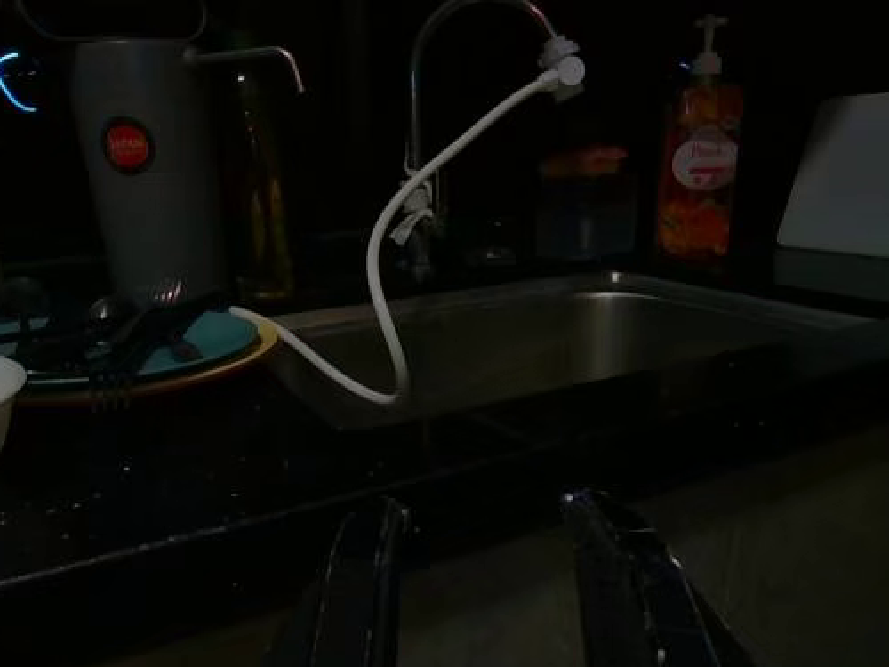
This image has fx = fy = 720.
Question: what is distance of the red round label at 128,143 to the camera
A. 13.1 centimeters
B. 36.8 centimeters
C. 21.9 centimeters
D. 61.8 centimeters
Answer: D

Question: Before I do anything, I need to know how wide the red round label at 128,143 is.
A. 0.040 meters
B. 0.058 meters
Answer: A

